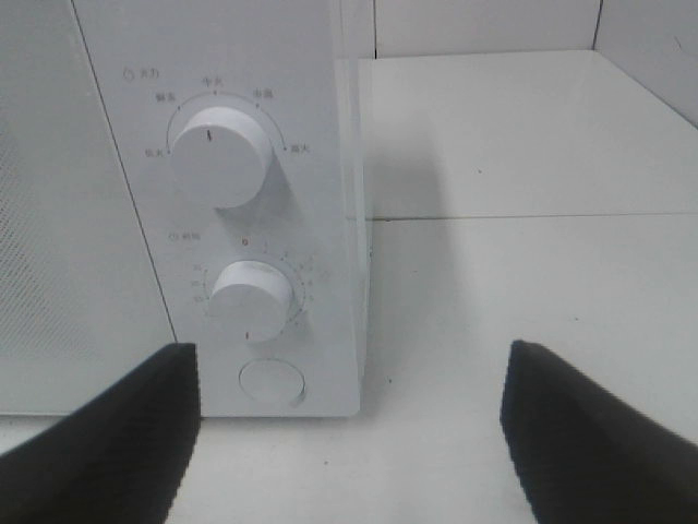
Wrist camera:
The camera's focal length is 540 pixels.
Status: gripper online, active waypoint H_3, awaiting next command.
Give the 3D distance separating the spot at (196, 272) and the round button seen at (271, 380). No need to be exact.
=> Close to 8 centimetres.
Which is further off, the round button seen at (271, 380) or the spot at (390, 155)?
=> The spot at (390, 155) is farther.
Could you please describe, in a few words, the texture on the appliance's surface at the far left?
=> A fine dotted mesh pattern
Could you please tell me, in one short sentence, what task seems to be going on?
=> The gripper seems to be approaching a white appliance's control panel, perhaps to operate one of its controls.
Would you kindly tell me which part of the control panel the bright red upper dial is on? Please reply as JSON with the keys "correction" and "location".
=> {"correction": "The upper dial is white, not bright red.", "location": "upper part of the control panel"}
In this picture, how far from the camera is the spot at (545, 334)? No need to be exact.
=> Roughly 39 centimetres.
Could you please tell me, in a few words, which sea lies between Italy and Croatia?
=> The Adriatic Sea
What is the true 3D distance from the spot at (534, 391) to the spot at (543, 317)? No need to be exact.
=> Straight line: 33 centimetres.
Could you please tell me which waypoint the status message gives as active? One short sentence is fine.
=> The active waypoint is H_3.
